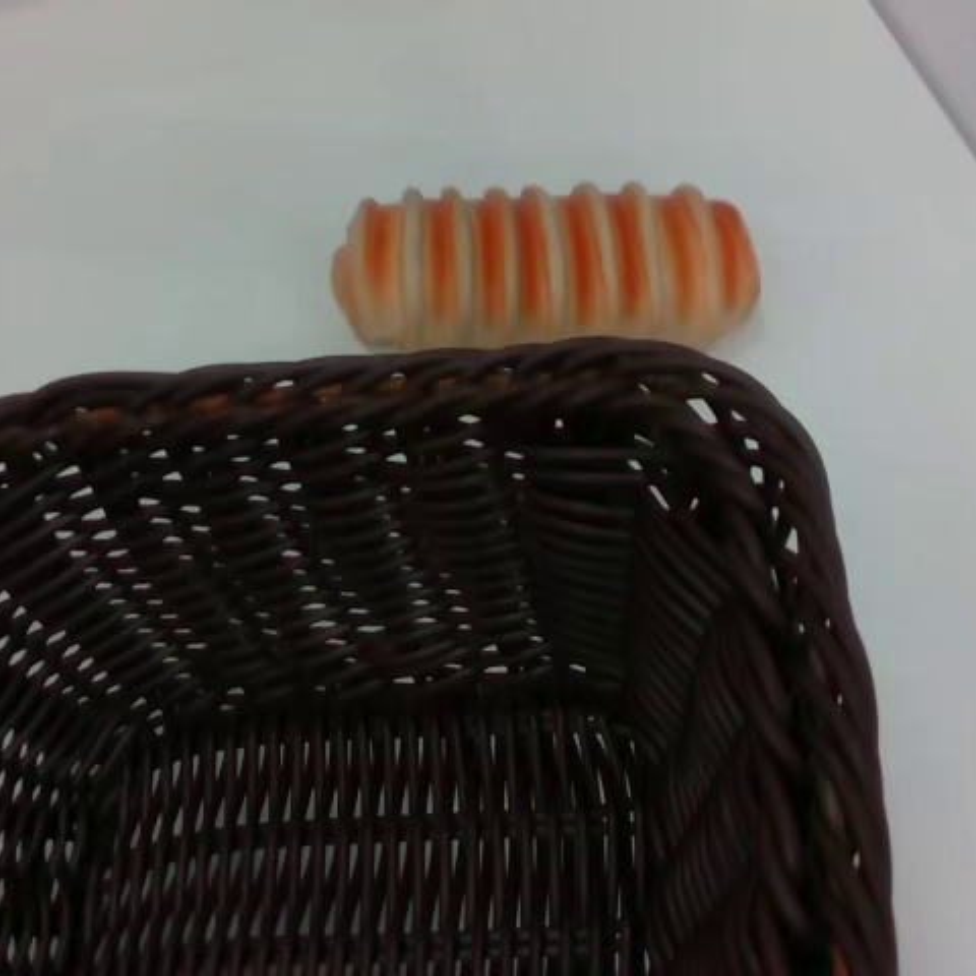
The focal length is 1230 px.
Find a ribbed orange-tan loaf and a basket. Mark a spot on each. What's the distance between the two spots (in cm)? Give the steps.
Ribbed orange-tan loaf: at (495, 269), depth ≈ 39.3 cm
Basket: at (436, 661), depth ≈ 33.6 cm
Offset in the image plane ≈ 11.9 cm
Depth offset = 39.3 - 33.6 = 5.7 cm
Total distance = sqrt(offset in the image plane^2 + depth offset^2) = sqrt(11.9^2 + 5.7^2) = 13.2 cm
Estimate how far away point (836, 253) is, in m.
0.473
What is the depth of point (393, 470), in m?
0.271
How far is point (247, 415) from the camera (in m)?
0.255
